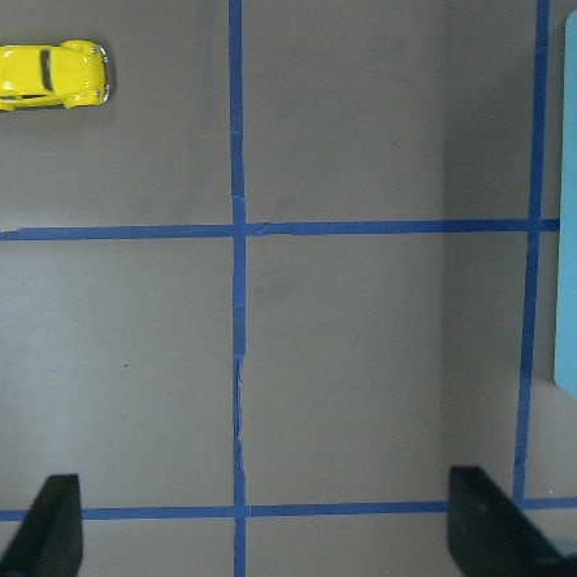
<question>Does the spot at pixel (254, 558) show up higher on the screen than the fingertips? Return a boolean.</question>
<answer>False</answer>
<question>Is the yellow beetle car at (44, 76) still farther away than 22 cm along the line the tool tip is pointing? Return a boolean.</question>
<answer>True</answer>
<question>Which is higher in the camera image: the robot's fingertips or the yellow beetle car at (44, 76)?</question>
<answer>The yellow beetle car at (44, 76)</answer>
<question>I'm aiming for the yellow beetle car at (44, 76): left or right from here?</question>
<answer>left</answer>
